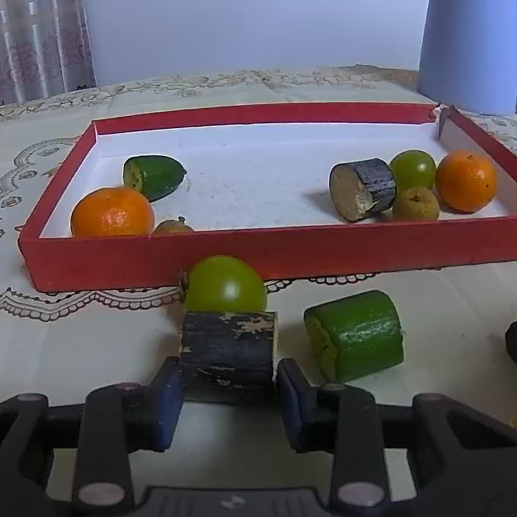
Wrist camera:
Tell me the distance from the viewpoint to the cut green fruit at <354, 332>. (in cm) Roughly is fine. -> 15
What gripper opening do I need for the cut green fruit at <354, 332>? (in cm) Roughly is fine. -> 4
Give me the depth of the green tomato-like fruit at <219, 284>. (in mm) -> 176
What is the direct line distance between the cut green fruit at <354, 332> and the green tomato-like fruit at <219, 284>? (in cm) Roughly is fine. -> 6
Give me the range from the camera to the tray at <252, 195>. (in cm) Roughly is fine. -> 29
